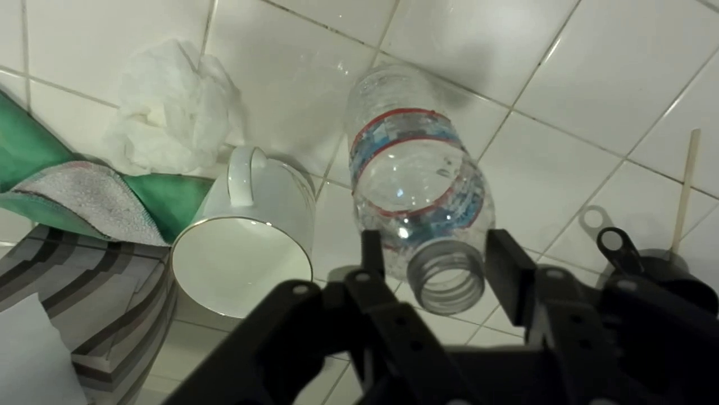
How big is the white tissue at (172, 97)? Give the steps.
Actual size ≈ 9.3 cm
Edges: (171, 40), (174, 173)
Apparent size = √((174 - 171)² + (173 - 40)²) = 133 px
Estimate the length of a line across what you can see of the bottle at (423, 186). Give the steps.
Actual size ≈ 5.9 cm
Edges: (358, 224), (472, 159)
Apparent size = √((472 - 358)² + (224 - 159)²) = 131 px
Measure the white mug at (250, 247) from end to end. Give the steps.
Actual size ≈ 11.4 cm
Edges: (211, 309), (299, 174)
Apparent size = √((299 - 211)² + (309 - 174)²) = 161 px
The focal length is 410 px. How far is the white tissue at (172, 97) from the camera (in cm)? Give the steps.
Depth = focal length × actual size / apparent size = 410 × 9.3 / 133 = 28.7 cm
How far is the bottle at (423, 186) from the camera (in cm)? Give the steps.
Depth = focal length × actual size / apparent size = 410 × 5.9 / 131 = 18.5 cm
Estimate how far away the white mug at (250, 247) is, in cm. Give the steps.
Depth = focal length × actual size / apparent size = 410 × 11.4 / 161 = 29.0 cm
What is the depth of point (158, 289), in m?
0.33
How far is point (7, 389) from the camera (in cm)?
22.7
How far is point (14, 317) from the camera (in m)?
0.23
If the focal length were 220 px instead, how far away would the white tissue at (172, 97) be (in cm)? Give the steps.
Depth = focal length × actual size / apparent size = 220 × 9.3 / 133 = 15.4 cm
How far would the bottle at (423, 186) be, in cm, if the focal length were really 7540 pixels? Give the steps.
Depth = focal length × actual size / apparent size = 7540 × 5.9 / 131 = 339.6 cm
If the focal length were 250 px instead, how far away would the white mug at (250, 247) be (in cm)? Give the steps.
Depth = focal length × actual size / apparent size = 250 × 11.4 / 161 = 17.7 cm
